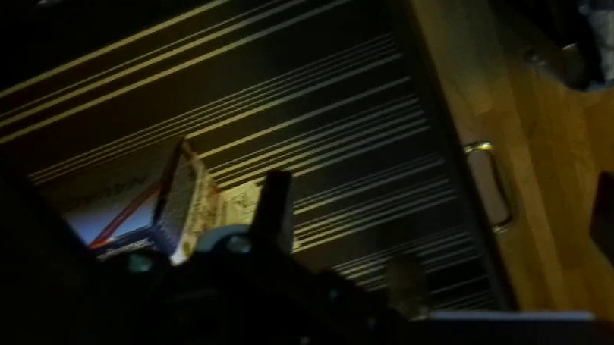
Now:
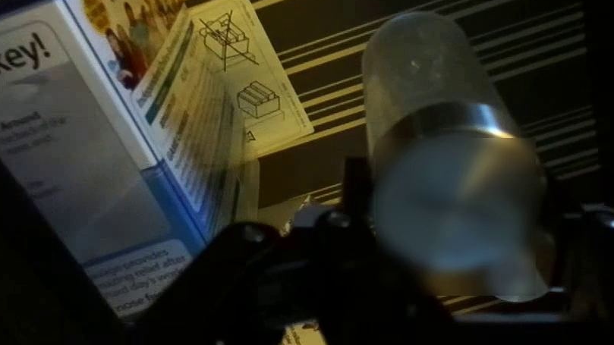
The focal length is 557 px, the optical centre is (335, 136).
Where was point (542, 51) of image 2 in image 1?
[428, 199]
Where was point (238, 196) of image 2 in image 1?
hidden
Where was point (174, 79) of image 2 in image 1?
hidden
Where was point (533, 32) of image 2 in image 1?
[421, 190]
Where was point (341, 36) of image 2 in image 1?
[308, 199]
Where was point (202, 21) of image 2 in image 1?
[229, 197]
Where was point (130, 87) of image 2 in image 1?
hidden
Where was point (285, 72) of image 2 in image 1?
hidden
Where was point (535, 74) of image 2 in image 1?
[426, 211]
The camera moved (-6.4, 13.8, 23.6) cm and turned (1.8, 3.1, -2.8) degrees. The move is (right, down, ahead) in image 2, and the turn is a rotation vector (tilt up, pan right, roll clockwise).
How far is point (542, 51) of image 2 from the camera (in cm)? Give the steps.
Same point in image 1: (428, 199)
Lens distortion: small
Corrected for the turn = (428, 199) rotated by (-1.8, -3.1, 2.8) degrees = (394, 220)
Disparity in y = 220 - 51 = 169 px
Pixels from centre = 220 - 136 = 84 px
Depth = (focal length * move down - pixels from centre * move ahead) / disparity = (557 * 13.8 - 84 * 23.6) / 169 = (7686.6 - 1982.4) / 169 = 5704.2 / 169 = 33.8 cm
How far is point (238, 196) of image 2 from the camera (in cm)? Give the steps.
Same point in image 1: hidden, so can't triangulate
Estimated depth ~ 28.5 cm
